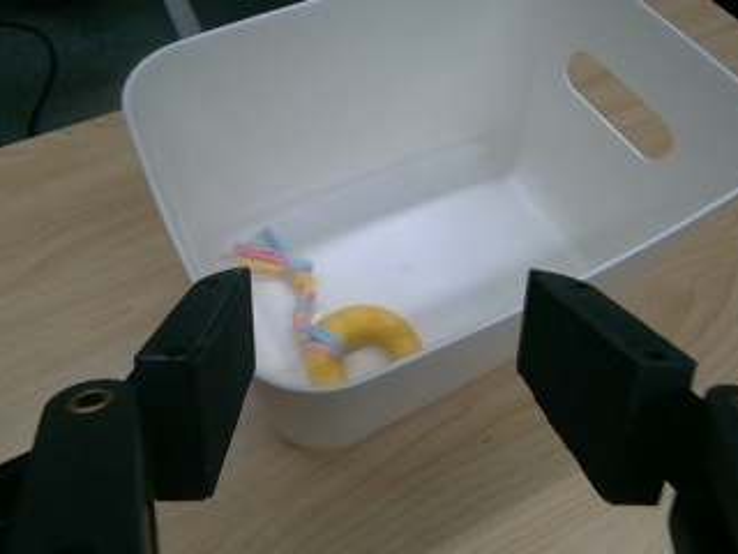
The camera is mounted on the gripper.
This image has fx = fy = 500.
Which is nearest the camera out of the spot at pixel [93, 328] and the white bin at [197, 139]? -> The white bin at [197, 139].
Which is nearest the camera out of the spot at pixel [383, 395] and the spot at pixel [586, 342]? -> The spot at pixel [586, 342].
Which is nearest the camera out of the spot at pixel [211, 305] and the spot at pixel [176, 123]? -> The spot at pixel [211, 305].
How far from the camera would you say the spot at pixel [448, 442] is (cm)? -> Roughly 29.5 cm.
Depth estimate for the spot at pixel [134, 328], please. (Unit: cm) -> The spot at pixel [134, 328] sits about 30.8 cm away.
